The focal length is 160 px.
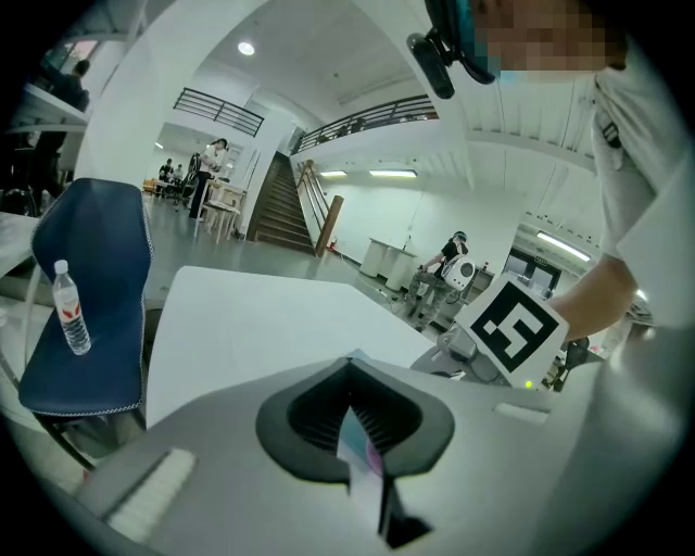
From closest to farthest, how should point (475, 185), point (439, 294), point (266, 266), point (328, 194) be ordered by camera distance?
point (266, 266)
point (439, 294)
point (475, 185)
point (328, 194)

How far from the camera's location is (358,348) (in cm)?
31.3

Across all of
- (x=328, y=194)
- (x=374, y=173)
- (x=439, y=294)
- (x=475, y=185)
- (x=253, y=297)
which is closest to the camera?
(x=253, y=297)

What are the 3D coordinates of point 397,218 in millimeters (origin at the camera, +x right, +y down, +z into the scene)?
(1040, -1165, 3166)

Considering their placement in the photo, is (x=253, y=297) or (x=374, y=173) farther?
(x=374, y=173)

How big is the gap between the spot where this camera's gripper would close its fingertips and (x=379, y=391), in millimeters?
39

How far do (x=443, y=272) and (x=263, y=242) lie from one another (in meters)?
2.648

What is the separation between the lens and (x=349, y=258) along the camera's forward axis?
386.9 cm

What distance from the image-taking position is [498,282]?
111 mm

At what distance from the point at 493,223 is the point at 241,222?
3945 mm

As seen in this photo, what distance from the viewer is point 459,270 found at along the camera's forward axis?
5.455ft

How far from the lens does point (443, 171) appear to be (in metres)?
2.482

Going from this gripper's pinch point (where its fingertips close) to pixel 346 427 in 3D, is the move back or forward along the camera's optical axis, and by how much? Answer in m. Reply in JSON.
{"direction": "forward", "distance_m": 0.036}

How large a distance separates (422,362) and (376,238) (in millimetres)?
3458

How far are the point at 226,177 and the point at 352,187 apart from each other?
339.8 cm

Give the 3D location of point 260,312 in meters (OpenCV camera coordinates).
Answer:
(-0.170, 0.071, 0.294)

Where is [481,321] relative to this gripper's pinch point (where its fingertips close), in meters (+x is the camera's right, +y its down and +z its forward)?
(0.108, -0.013, 0.005)

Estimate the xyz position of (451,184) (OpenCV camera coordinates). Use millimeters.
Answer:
(1943, -1714, 2524)

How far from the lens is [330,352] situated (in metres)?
0.273

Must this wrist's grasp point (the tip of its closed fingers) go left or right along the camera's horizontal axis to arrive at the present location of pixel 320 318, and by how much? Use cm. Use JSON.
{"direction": "left", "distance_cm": 6.8}

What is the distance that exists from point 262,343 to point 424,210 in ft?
11.028

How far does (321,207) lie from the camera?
11.629ft

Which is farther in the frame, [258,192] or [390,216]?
[390,216]

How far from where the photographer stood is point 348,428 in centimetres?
14.5

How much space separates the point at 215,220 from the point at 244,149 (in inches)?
112.82

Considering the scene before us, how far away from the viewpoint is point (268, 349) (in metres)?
0.223

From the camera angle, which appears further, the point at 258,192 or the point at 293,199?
the point at 293,199
